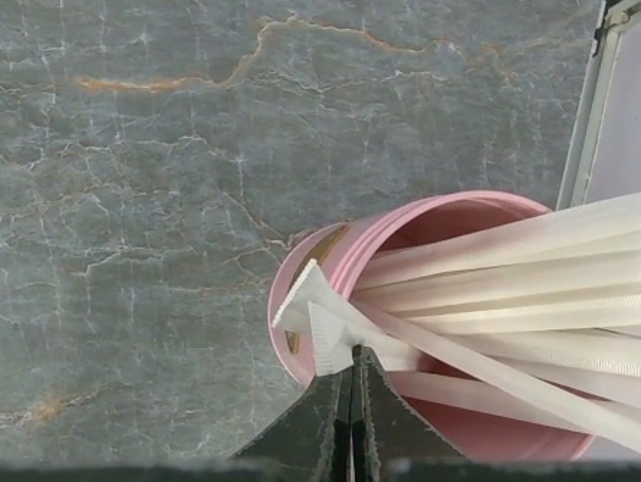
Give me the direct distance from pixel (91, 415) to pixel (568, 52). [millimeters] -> About 365 millimeters apart.
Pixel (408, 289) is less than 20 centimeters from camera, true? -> no
